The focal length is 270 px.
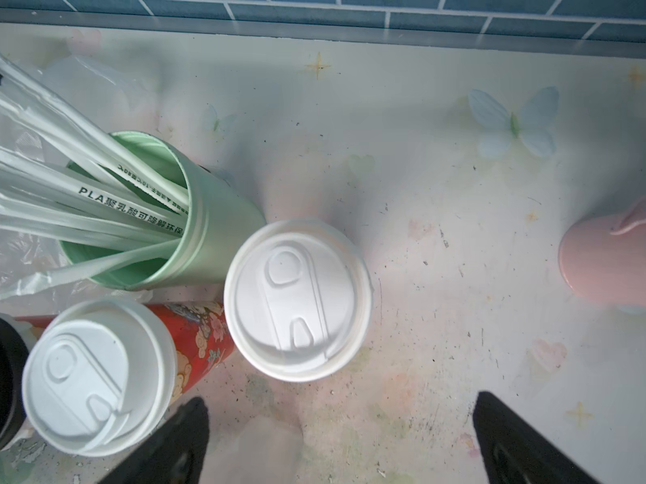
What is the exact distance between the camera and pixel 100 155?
20.1cm

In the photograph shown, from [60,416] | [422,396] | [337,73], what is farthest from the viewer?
[337,73]

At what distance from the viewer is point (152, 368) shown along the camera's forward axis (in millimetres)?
165

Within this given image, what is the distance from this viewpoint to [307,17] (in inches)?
15.05

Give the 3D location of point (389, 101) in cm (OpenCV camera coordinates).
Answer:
(8.7, -16.8, 35.1)

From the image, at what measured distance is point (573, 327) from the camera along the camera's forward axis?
29.8 cm

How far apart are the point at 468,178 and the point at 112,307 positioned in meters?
0.365

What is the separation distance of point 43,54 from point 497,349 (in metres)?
0.716

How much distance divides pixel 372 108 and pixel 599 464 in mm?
465

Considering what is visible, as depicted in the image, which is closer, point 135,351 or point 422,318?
point 135,351

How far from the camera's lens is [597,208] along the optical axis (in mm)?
308

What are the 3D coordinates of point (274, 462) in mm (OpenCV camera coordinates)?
(-57, 245, 319)

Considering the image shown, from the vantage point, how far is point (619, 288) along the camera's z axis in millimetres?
243

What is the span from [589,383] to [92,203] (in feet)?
1.684

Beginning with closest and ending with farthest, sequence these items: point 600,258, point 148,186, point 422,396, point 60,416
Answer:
point 60,416 → point 148,186 → point 600,258 → point 422,396

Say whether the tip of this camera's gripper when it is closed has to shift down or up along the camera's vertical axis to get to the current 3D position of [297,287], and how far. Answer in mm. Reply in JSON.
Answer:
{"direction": "up", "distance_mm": 30}

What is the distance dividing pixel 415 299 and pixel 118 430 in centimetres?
28.4

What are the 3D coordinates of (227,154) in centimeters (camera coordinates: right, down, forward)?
(-12.4, -10.7, 36.8)

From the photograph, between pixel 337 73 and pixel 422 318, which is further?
pixel 337 73

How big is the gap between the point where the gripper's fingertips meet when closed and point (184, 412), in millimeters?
48

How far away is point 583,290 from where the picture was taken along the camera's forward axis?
28.7cm

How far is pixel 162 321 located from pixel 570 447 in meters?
0.431

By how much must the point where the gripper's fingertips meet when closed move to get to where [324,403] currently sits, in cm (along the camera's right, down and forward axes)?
(-0.2, 12.7, 22.7)

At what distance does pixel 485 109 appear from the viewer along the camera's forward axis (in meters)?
0.336

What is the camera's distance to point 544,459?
61 mm

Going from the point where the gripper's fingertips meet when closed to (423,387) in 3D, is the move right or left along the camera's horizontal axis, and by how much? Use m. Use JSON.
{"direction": "right", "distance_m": 0.114}

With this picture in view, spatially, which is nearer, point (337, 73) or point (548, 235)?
point (548, 235)
